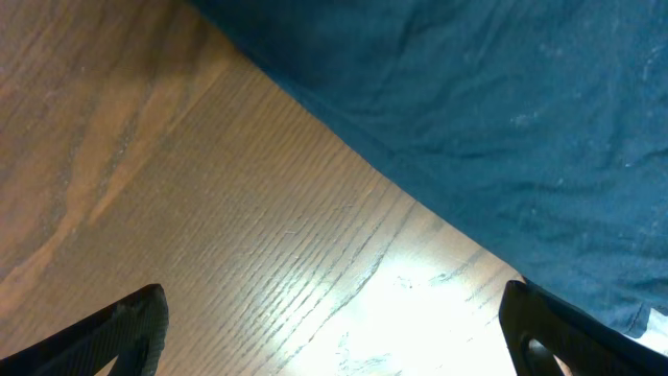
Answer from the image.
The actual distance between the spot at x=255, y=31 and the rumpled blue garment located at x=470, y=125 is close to 5.6in.
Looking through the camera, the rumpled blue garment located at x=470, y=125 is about 8.4in away.
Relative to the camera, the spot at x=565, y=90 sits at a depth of 8.3in.
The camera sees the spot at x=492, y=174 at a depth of 8.7in.
